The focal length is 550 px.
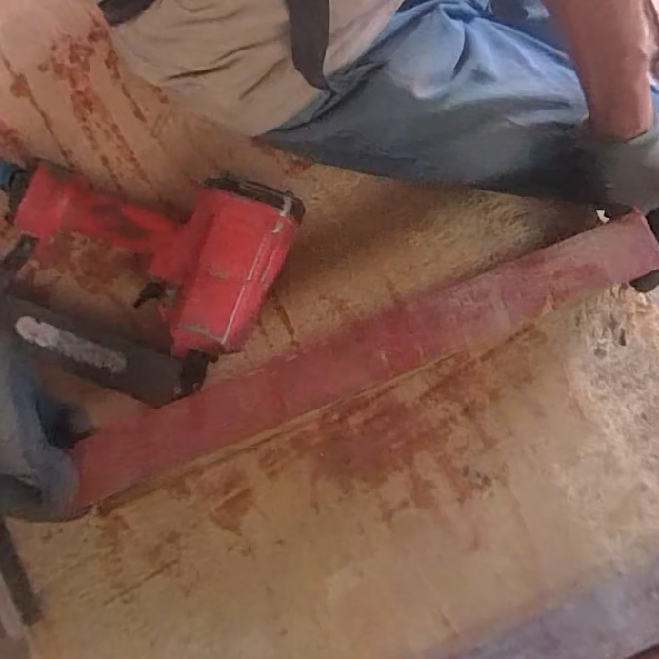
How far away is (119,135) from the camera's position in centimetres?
56.0

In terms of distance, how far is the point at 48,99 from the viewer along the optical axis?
0.566 metres

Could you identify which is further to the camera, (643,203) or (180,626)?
(180,626)

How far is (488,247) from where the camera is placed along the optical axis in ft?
1.770

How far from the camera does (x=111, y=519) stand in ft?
1.777

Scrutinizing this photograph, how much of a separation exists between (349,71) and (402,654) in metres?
0.496

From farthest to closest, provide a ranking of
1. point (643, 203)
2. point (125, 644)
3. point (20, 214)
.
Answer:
point (125, 644), point (20, 214), point (643, 203)

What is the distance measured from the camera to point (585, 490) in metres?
0.529

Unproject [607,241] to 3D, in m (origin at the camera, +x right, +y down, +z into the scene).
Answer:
(0.220, -0.073, 0.419)

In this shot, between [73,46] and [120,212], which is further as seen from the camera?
[73,46]

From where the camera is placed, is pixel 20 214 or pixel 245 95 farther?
pixel 20 214

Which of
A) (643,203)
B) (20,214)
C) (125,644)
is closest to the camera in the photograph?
(643,203)

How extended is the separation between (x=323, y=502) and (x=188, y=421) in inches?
6.13

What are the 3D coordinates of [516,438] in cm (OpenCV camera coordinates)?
(17.7, 9.6, 53.1)

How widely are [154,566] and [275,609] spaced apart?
0.116 meters

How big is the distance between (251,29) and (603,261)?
1.062 feet

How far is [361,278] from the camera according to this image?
0.543m

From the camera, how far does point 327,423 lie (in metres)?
0.531

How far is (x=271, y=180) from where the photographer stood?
1.801 ft

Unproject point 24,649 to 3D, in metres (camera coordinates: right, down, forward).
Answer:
(-0.264, 0.270, 0.535)

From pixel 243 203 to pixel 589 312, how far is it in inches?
13.86

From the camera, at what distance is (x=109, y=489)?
47.1 centimetres

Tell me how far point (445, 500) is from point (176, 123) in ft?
1.510
